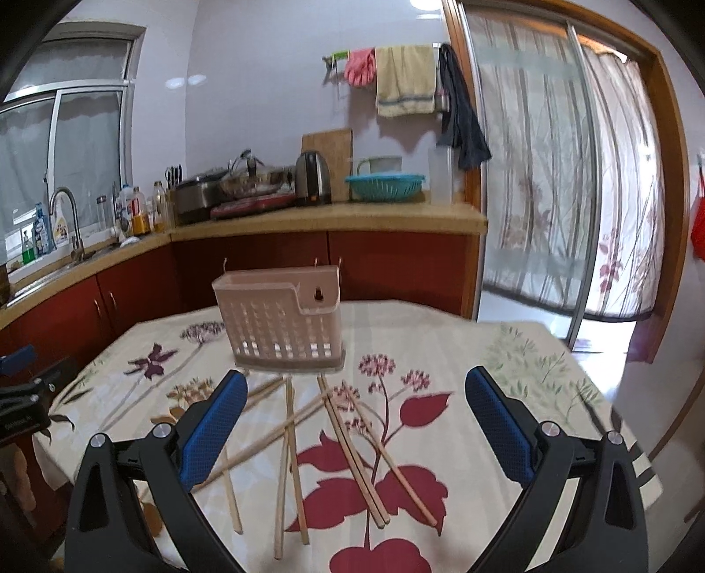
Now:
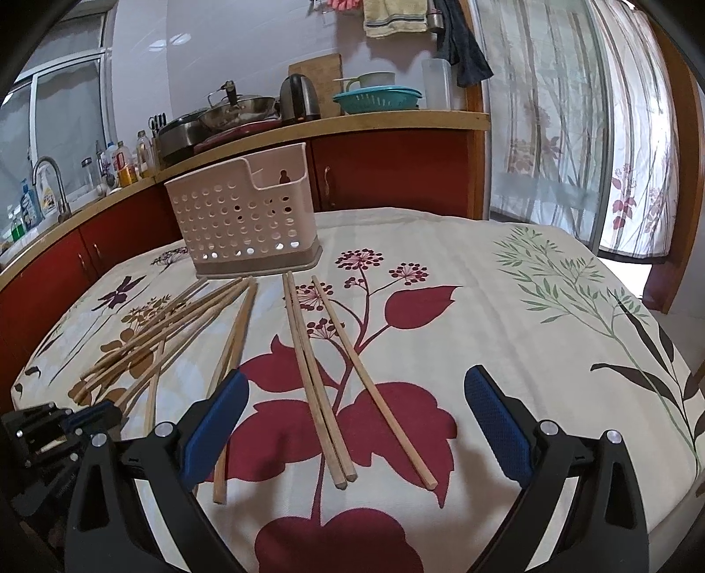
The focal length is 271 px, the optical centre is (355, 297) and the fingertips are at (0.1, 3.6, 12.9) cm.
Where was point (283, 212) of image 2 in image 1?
[320, 329]
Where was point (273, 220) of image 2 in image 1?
[312, 334]
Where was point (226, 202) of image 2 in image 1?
[273, 315]
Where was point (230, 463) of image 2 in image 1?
[305, 519]
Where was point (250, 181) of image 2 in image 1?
[295, 304]
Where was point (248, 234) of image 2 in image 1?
[289, 342]
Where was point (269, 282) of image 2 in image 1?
[306, 382]
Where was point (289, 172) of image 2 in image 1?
[323, 291]
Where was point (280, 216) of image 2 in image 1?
[318, 331]
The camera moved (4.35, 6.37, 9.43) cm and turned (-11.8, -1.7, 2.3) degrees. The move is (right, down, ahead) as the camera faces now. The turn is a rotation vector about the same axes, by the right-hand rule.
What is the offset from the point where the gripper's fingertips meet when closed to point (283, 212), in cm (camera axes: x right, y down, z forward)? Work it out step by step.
Match in image 1: (320, 329)
Lens distortion: too large to triangulate
Depth by eye ~ 27.8 cm
Right of the camera ~ -7.9 cm
Down from the camera ~ -9.3 cm
Offset = (right, down, depth) - fingertips = (-7.9, -9.3, 27.8) - (0.1, 3.6, 12.9) = (-8.0, -12.9, 14.9) cm
Would closing now pinch that exact spot? no
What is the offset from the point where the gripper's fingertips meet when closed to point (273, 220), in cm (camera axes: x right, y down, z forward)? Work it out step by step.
Match in image 1: (312, 334)
Lens distortion: too large to triangulate
Depth by eye ~ 28.4 cm
Right of the camera ~ -9.1 cm
Down from the camera ~ -8.5 cm
Offset = (right, down, depth) - fingertips = (-9.1, -8.5, 28.4) - (0.1, 3.6, 12.9) = (-9.2, -12.1, 15.5) cm
Would closing now pinch that exact spot? no
